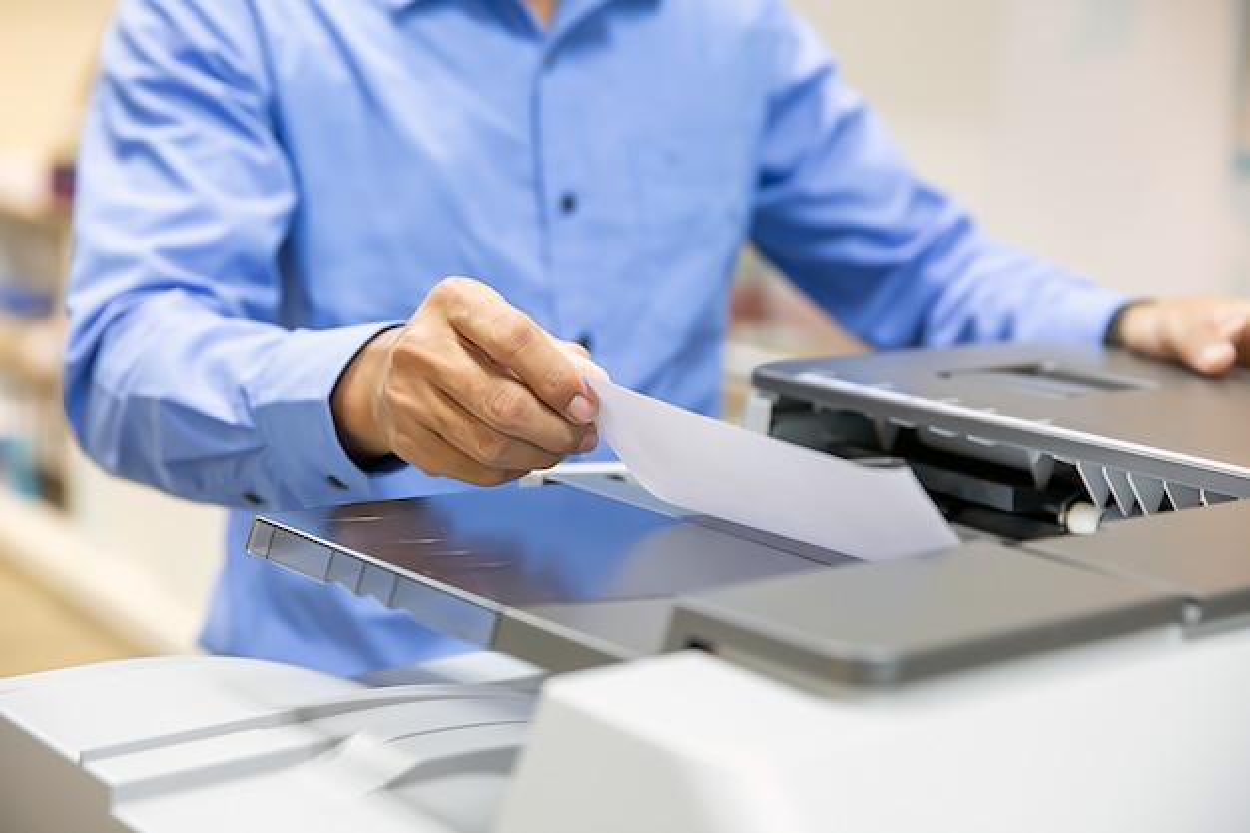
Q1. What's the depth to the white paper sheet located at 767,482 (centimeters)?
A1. approximately 142.2 centimeters

